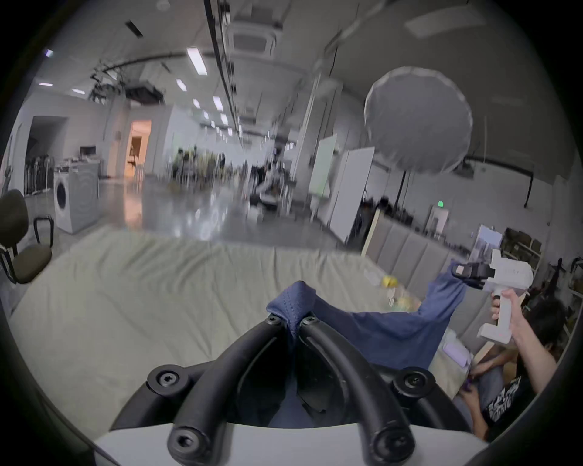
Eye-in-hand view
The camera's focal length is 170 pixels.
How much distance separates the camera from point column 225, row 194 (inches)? 197.1
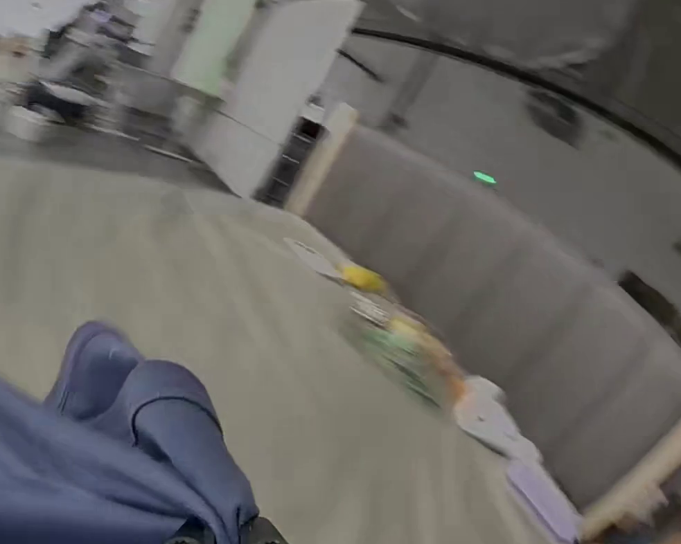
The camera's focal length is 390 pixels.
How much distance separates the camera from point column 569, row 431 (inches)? 25.7
